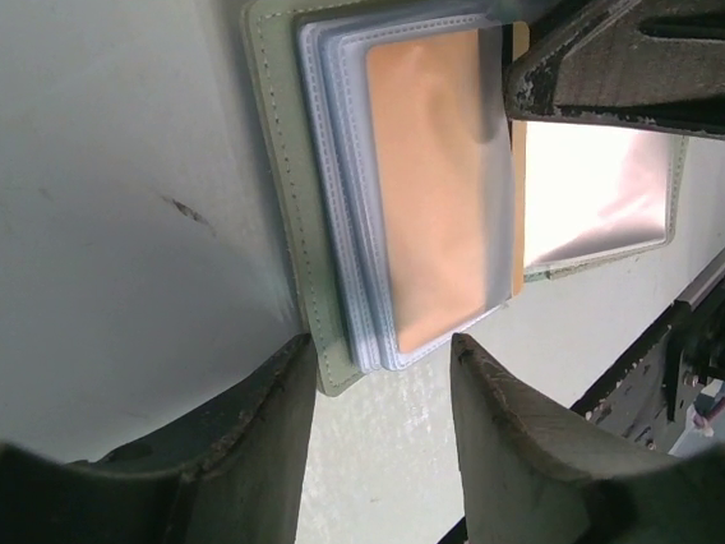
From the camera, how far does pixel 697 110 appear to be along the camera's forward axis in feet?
0.443

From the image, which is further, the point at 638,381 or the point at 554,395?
the point at 638,381

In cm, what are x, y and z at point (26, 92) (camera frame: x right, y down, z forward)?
(-5.9, -3.2, 9.9)

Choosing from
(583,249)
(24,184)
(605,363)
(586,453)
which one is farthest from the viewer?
(605,363)

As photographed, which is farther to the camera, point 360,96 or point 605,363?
point 605,363

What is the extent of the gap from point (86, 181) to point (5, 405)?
0.046 meters

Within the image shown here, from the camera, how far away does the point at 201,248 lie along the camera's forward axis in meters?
0.127

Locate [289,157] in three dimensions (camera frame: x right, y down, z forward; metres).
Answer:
(-0.018, -0.027, 0.133)

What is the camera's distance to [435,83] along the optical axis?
0.462 ft

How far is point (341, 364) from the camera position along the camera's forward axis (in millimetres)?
159

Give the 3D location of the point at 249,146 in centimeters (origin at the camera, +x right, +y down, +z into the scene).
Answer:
(-2.6, -2.9, 12.9)

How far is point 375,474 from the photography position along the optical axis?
0.187m

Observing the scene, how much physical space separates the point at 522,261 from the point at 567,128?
49 mm

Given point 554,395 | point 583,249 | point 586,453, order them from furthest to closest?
point 554,395, point 583,249, point 586,453

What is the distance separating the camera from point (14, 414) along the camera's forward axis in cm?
11.0

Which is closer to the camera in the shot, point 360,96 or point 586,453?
point 586,453

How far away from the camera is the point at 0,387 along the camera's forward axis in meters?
0.107

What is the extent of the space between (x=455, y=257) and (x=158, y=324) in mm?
85

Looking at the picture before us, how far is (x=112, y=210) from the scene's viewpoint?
0.370 ft

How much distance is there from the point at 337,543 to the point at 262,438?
11.9cm

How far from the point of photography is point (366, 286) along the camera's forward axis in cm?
14.9

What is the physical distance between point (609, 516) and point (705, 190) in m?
0.352
